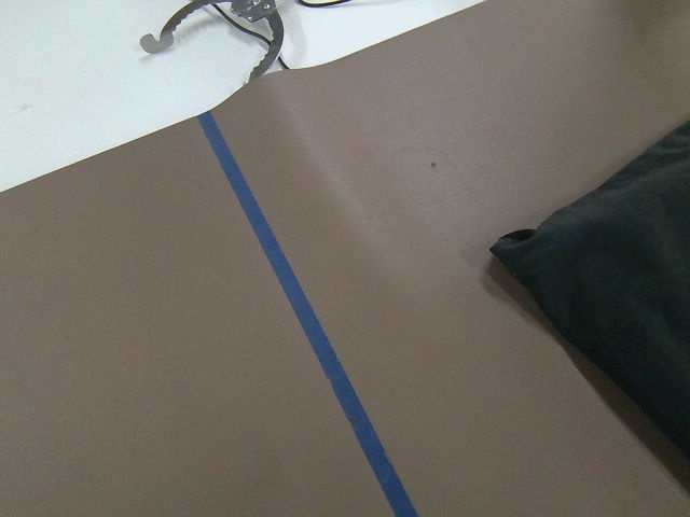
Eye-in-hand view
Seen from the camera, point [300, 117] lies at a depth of 13.9 in.
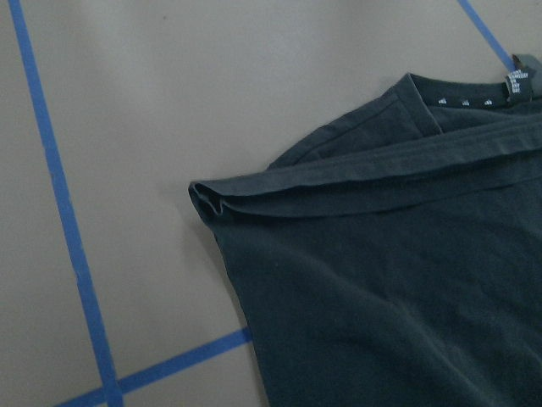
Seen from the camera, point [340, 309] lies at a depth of 10.3 in.
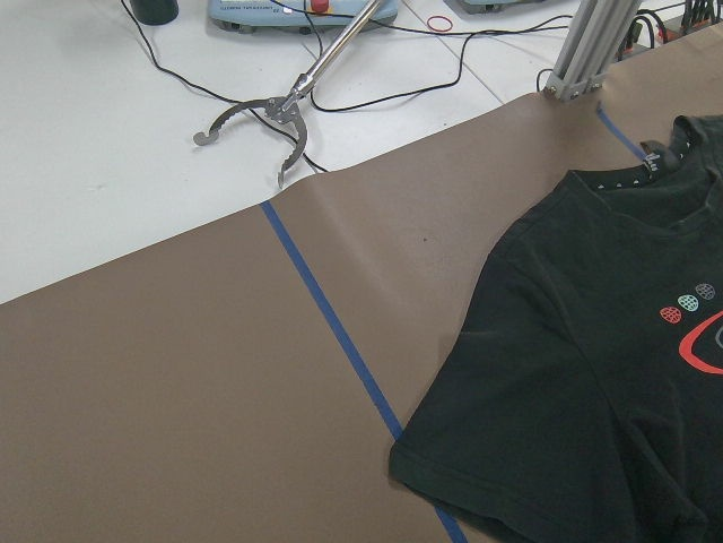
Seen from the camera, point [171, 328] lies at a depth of 18.0 in.
